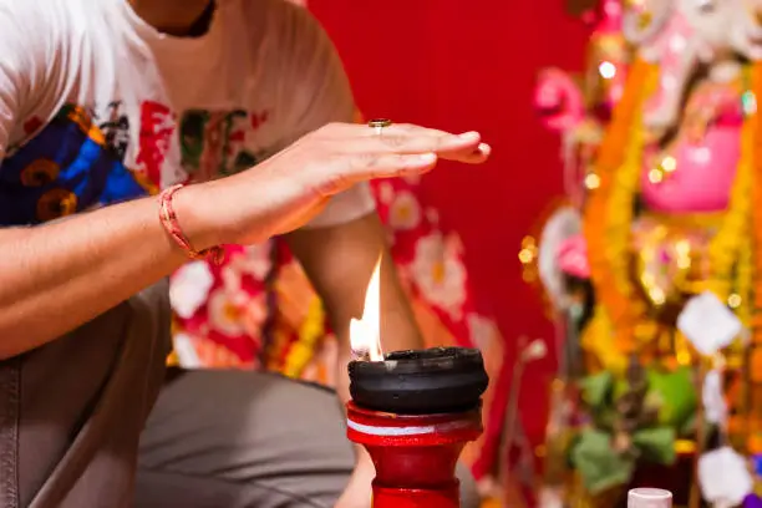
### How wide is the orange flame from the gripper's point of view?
1.7 cm.

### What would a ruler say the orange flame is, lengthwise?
5.9 cm.

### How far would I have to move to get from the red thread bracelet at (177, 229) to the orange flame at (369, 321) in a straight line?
20.3 cm.

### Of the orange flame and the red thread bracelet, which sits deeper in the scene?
The red thread bracelet.

